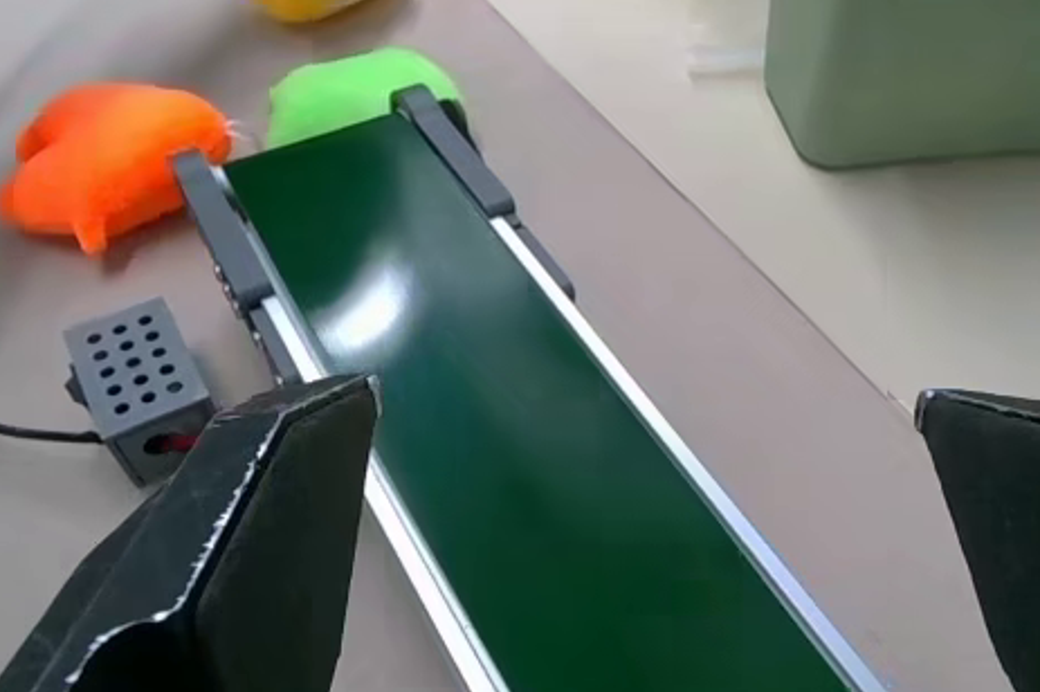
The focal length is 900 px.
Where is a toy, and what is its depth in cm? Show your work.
Pixel: (93, 178)
Edge pixels: (43, 234), (173, 90)
Span in the image = √((173 - 43)² + (234 - 90)²) = 194 px
Physical span ≈ 8.6 cm
Depth = focal length · physical span / span in the image = 900 · 8.6 / 194 = 39.9 cm
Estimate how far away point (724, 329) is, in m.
0.395
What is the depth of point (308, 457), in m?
0.078
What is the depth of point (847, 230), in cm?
44.0
